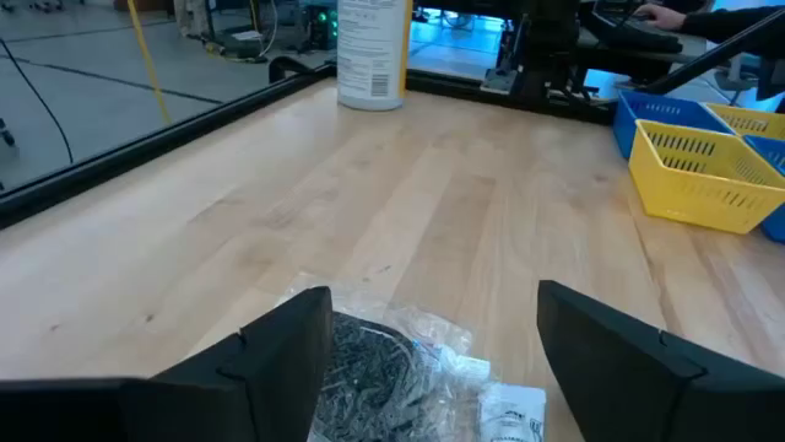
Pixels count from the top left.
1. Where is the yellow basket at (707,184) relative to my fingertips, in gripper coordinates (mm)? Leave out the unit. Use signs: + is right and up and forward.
[273, -32, 254]
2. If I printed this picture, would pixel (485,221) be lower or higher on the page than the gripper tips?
higher
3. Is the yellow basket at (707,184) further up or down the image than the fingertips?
up
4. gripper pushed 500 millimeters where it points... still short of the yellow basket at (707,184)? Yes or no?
no
